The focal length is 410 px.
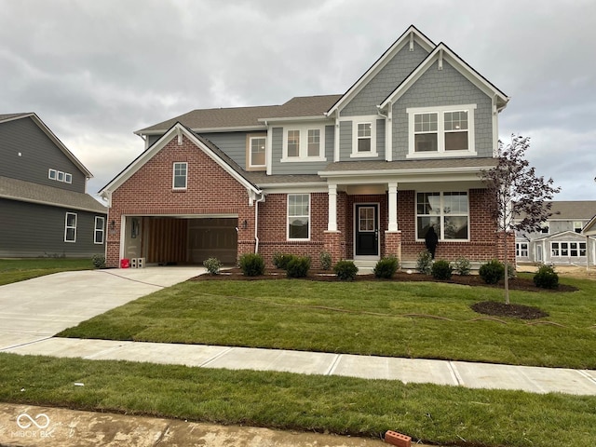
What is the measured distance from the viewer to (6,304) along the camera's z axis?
9875mm

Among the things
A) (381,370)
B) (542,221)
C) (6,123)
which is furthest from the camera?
(6,123)

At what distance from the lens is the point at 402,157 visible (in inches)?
603

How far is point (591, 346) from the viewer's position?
21.2 feet

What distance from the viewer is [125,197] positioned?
1647 centimetres

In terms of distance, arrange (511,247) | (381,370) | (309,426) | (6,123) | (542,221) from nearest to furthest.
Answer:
(309,426)
(381,370)
(542,221)
(511,247)
(6,123)

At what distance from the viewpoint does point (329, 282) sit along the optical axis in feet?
38.1

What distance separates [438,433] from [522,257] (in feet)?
156

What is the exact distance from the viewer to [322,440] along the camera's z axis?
139 inches

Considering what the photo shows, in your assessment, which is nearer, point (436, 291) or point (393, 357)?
point (393, 357)

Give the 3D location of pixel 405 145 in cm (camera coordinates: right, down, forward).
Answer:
(408, -295, 1538)

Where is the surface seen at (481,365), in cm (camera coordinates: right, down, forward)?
(262, 202, 578)

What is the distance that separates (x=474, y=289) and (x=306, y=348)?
19.6 feet

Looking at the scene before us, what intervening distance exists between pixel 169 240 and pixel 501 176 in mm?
15299

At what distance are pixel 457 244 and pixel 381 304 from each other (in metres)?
6.96

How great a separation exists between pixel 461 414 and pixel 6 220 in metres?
25.0

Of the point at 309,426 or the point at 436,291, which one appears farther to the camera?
the point at 436,291

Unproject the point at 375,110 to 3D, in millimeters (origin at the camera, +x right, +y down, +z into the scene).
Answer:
(3101, -4512, 16172)

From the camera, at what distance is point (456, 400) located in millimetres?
4234

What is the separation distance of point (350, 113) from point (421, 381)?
13083 millimetres

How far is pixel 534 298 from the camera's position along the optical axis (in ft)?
31.8

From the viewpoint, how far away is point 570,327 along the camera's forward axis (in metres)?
7.49

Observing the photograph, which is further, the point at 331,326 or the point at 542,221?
the point at 542,221
